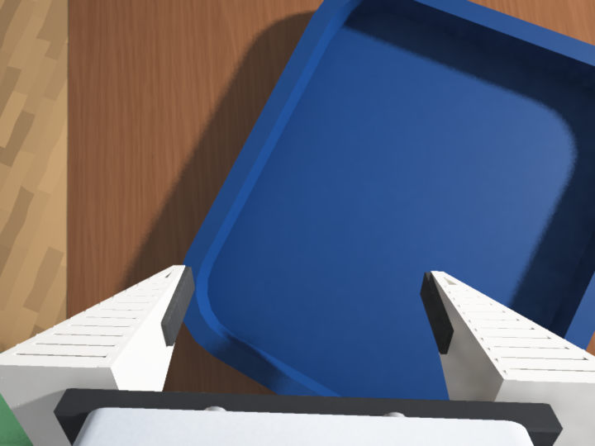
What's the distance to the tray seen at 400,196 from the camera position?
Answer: 16.6 cm
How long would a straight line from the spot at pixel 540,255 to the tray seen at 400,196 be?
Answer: 5.8 cm
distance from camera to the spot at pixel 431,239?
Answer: 16.2 cm
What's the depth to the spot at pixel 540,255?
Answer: 15.6 cm
